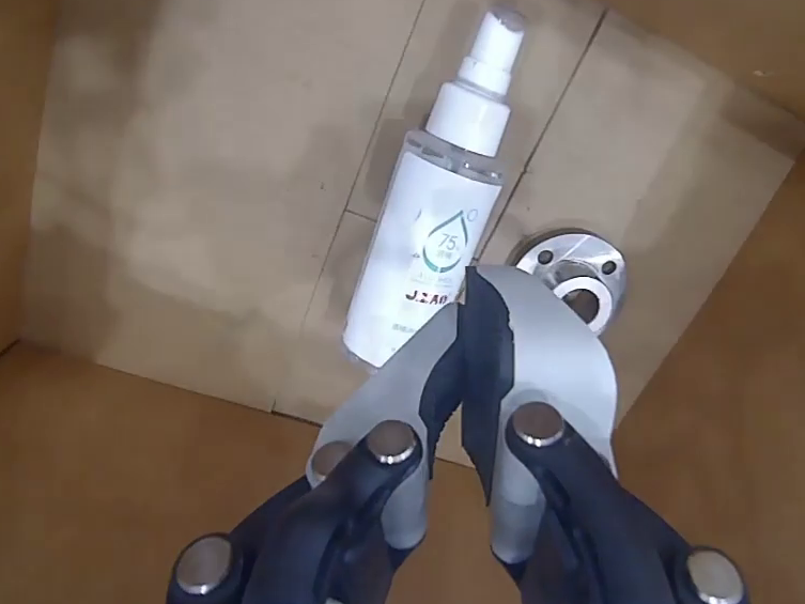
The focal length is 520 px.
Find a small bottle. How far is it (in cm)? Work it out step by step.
Pixel: (449, 179)
Endpoints: (394, 172), (492, 206)
Apparent span = sqrt((492 - 394)^2 + (206 - 172)^2) = 104 px
True span ≈ 3.6 cm
Distance = focal length * true span / apparent span = 520 * 3.6 / 104 = 18.0 cm
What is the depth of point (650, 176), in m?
0.21
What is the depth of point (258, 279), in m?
0.22
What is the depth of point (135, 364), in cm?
23.0
